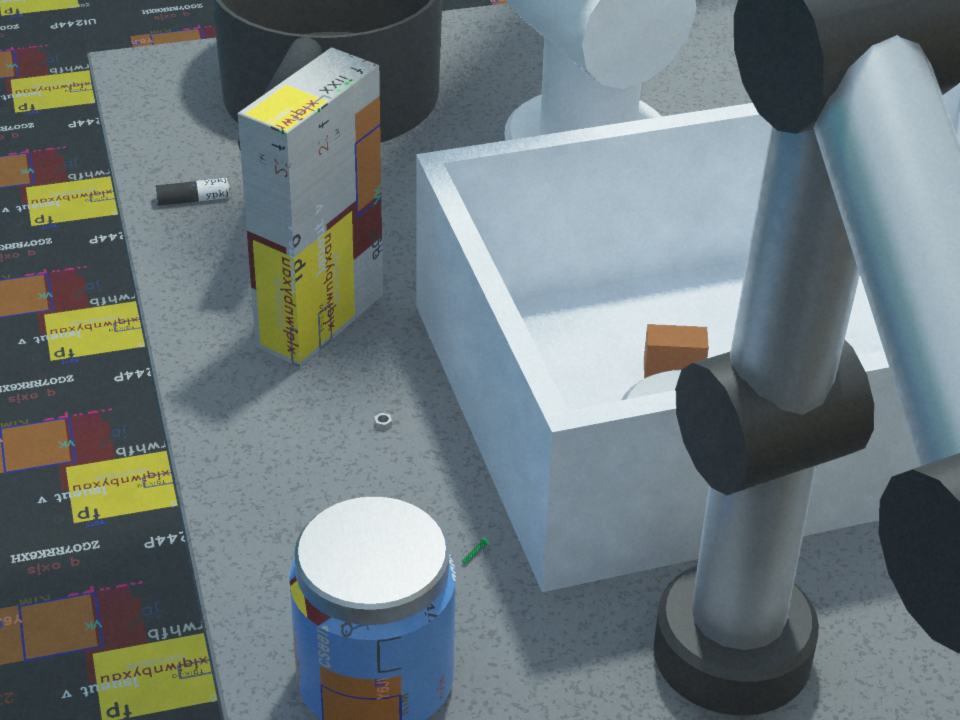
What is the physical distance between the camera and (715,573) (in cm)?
91.0

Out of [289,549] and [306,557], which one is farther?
[289,549]

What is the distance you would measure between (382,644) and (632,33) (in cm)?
49.5

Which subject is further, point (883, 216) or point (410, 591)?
point (410, 591)

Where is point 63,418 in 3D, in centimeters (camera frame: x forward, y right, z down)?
(218.2, -49.7, 7.0)

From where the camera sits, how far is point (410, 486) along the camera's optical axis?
107.0 cm

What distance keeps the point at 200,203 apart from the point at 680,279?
339 mm

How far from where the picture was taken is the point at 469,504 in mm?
1059

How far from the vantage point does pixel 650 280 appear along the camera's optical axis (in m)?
1.22

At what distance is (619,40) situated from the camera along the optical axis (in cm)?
119.4

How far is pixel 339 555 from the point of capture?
89.1 centimetres

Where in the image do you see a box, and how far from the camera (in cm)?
(313, 204), 108.7 cm

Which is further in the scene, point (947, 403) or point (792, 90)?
point (792, 90)

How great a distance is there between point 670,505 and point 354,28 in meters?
0.61

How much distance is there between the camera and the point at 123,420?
2182mm

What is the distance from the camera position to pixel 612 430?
94.3cm

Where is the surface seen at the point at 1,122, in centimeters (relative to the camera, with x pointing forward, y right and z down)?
(266.4, -69.7, -34.6)

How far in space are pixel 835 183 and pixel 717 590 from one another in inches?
11.48

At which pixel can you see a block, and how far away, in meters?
[673,347], 1.123 meters
